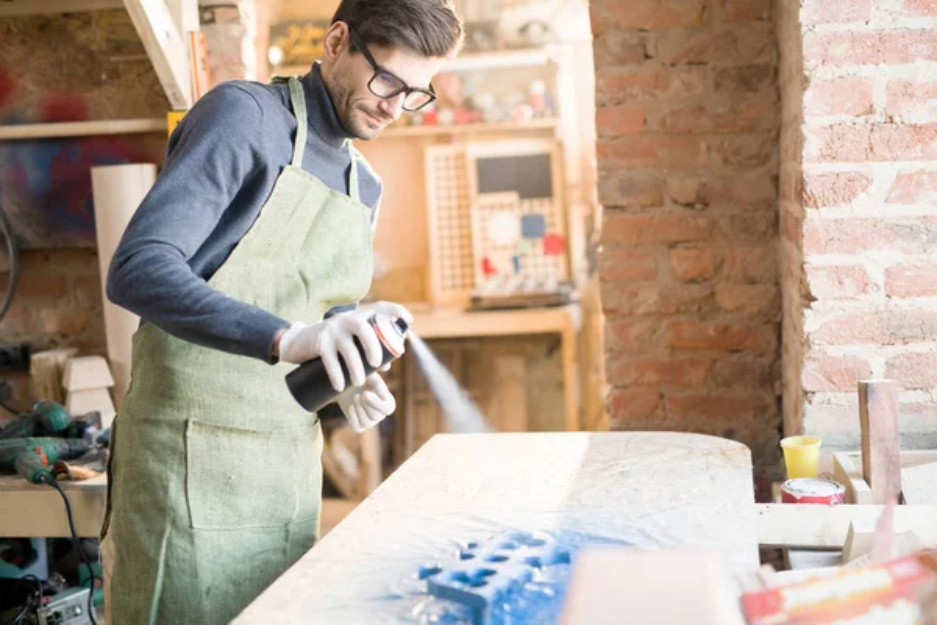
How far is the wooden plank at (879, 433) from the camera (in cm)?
194.3
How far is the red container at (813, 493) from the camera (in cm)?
193.8
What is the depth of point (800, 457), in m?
2.111
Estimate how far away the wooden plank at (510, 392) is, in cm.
502.7
